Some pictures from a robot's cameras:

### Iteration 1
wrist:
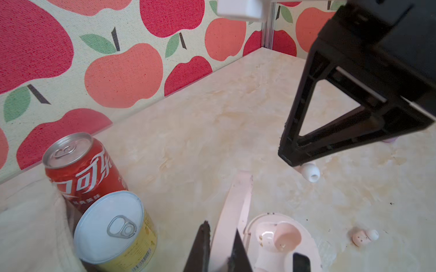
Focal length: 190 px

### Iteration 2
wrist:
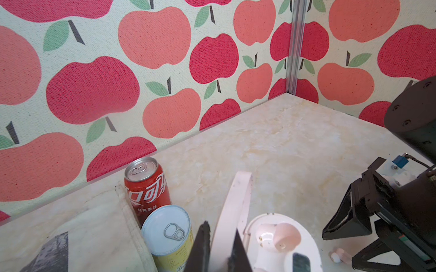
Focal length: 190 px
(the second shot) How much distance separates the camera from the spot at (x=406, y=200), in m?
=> 0.196

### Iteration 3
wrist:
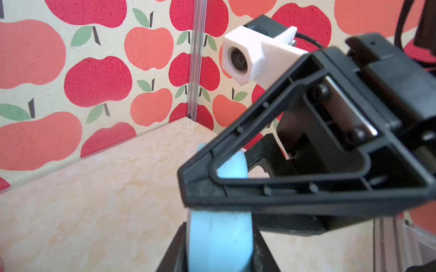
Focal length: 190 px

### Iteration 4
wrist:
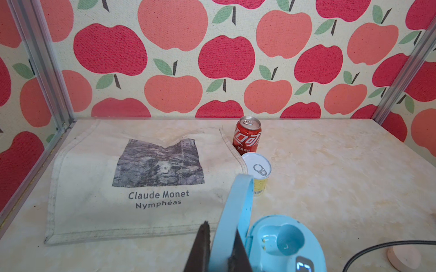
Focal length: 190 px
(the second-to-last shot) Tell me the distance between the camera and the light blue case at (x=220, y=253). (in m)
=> 0.076
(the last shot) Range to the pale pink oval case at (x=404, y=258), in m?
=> 0.374

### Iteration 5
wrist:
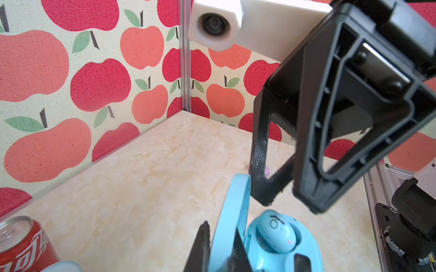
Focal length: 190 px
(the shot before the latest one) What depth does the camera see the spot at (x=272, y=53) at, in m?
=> 0.625

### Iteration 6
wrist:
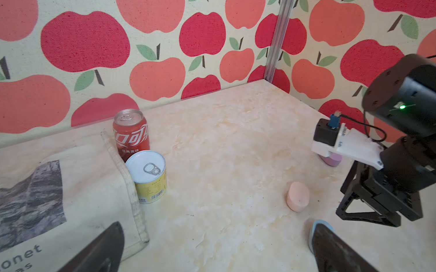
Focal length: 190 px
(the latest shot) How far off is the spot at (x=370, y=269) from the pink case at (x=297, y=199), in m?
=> 0.358
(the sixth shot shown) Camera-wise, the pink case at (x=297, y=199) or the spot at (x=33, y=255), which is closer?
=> spot at (x=33, y=255)
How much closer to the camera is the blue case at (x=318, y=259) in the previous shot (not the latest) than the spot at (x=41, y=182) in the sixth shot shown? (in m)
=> 0.224
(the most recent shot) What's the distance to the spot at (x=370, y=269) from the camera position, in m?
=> 0.069
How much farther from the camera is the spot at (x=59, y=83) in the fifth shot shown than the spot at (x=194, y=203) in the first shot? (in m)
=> 0.172
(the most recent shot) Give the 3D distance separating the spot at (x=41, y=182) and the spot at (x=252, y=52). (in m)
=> 0.775
